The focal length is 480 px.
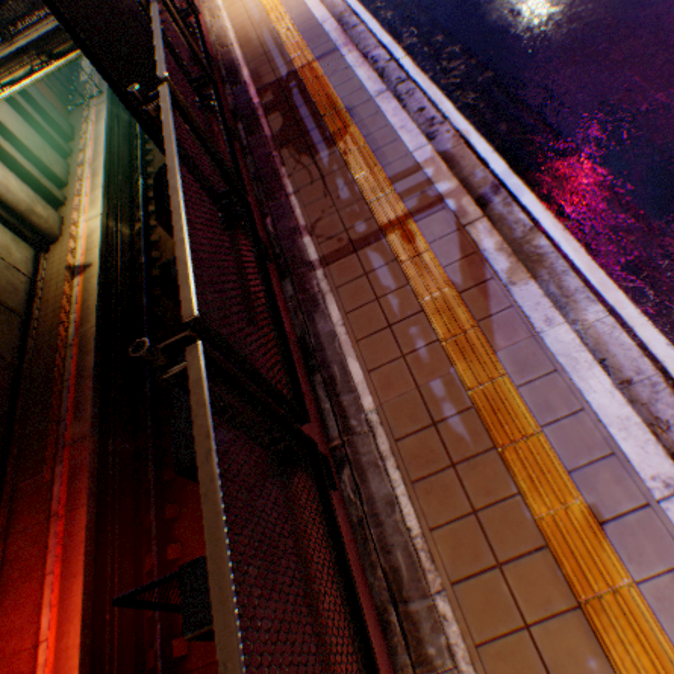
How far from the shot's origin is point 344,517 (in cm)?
346

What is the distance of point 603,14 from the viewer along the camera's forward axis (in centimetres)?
584

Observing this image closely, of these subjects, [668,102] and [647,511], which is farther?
[668,102]

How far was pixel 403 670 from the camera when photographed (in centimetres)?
301

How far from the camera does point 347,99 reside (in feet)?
21.3

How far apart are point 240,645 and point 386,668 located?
2.08 meters

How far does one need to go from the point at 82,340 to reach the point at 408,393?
14.6 metres

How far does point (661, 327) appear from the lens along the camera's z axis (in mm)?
3718

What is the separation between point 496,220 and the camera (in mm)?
4788

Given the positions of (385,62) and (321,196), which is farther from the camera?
(385,62)

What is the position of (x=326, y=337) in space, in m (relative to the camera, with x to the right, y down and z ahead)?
(-0.09, -0.01, 4.52)

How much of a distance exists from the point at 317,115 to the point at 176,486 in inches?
408

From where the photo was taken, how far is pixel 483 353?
3.90 m

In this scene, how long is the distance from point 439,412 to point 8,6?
18315 millimetres

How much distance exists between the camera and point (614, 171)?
460 centimetres

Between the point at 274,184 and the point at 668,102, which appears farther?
the point at 274,184

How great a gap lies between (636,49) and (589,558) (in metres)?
5.51

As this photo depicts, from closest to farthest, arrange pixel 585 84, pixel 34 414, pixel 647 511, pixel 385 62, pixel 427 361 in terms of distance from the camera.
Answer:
pixel 647 511 < pixel 427 361 < pixel 585 84 < pixel 385 62 < pixel 34 414

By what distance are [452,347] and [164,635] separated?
10658 mm

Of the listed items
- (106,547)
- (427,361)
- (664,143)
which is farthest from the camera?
(106,547)

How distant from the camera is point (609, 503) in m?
3.09

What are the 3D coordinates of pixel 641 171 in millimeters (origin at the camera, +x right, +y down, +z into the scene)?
(2890, -1570, 4490)

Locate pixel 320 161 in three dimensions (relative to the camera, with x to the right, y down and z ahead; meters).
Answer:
(-0.20, -2.21, 5.99)
